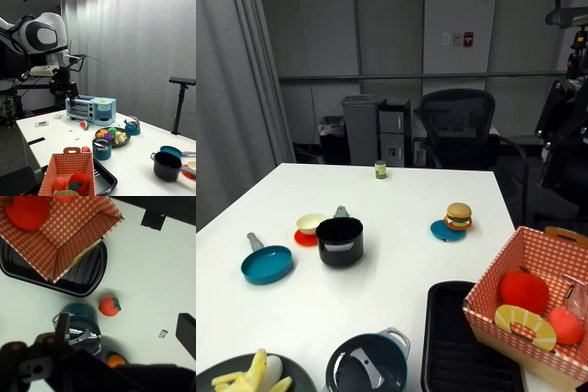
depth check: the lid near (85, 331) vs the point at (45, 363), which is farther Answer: The lid near (85, 331).
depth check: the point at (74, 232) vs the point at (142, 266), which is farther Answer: The point at (142, 266).
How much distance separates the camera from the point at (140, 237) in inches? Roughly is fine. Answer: Around 19 inches.
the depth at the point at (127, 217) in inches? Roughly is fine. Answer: Around 18 inches.
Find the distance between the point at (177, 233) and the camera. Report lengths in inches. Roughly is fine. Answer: Around 19 inches.
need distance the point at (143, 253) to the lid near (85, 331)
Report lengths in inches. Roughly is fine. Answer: Around 9 inches.
